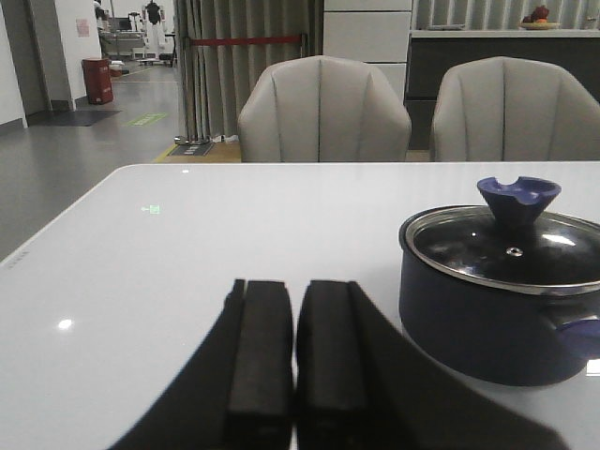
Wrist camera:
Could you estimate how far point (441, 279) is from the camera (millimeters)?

It's roughly 355 mm from the lens.

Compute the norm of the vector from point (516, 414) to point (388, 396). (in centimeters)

Best guess: 1.9 cm.

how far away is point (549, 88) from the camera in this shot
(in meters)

Looks like 1.288 m.

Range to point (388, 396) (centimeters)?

Looks like 7.2 cm.

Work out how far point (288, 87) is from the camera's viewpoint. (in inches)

Maybe 51.9 in.

